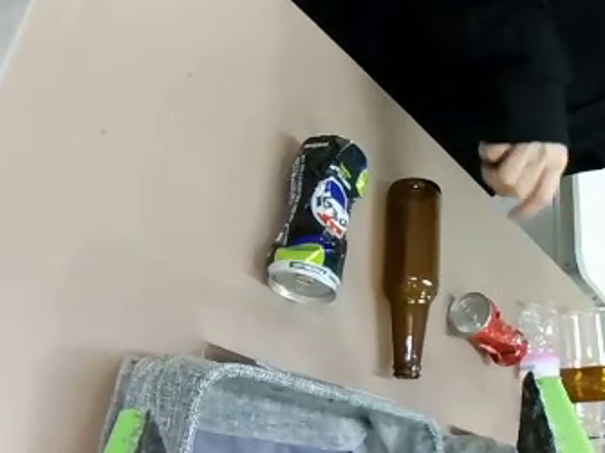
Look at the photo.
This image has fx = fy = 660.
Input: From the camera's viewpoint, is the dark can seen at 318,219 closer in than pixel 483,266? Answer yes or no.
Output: yes
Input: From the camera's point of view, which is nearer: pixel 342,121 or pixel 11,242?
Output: pixel 11,242
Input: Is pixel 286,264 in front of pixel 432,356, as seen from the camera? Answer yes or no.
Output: yes
